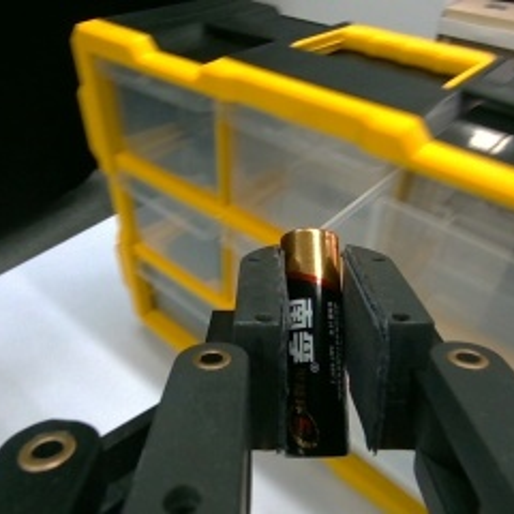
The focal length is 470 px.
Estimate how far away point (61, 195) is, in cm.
154.0
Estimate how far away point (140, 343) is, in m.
0.503
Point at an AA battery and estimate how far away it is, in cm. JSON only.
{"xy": [315, 386], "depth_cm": 9.5}
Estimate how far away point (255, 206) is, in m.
0.310
